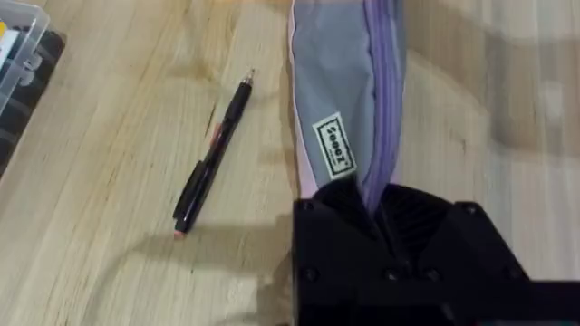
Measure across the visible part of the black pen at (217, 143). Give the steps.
True size ≈ 14.6 cm
Endpoints: (177, 232), (251, 71)
Apparent size = √((251 − 177)² + (232 − 71)²) = 177 px
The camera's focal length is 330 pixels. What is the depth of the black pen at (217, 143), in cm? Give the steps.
Depth = focal length × true size ÷ apparent size = 330 × 14.6 ÷ 177 = 27.2 cm
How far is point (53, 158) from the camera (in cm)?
25.1
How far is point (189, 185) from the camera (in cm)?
24.3
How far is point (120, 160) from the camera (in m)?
0.25
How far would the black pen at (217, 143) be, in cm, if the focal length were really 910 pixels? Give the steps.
Depth = focal length × true size ÷ apparent size = 910 × 14.6 ÷ 177 = 75.1 cm
